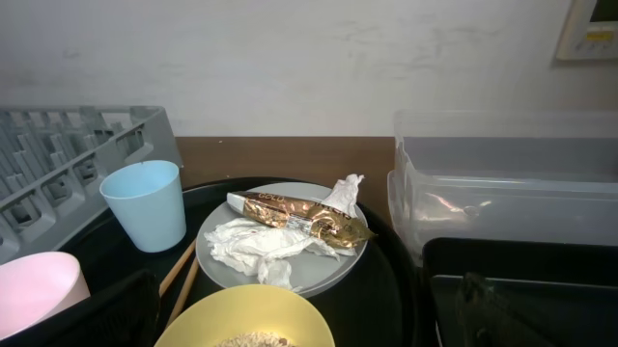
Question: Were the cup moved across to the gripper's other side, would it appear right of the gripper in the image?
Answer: Yes

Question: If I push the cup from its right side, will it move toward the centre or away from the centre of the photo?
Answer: Away from the centre

